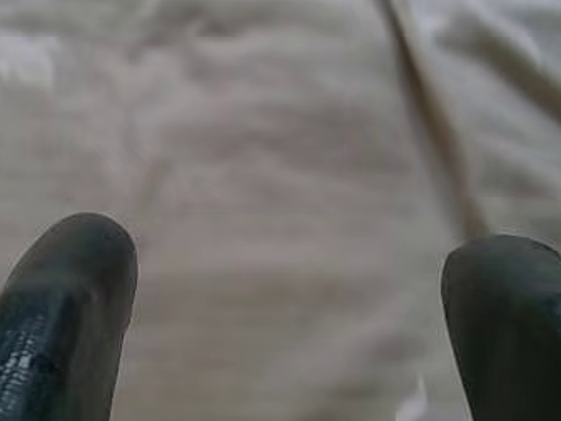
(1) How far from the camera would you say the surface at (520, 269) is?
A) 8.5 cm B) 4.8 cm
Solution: A
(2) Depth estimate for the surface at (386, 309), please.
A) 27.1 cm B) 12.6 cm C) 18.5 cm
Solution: A
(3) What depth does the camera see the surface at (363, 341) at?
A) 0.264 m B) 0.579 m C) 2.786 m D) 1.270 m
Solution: A
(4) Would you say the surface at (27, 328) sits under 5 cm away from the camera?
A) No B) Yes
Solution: A
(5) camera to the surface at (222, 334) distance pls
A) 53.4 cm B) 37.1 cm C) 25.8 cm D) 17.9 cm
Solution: C
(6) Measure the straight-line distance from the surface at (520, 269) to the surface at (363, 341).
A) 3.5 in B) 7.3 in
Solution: B
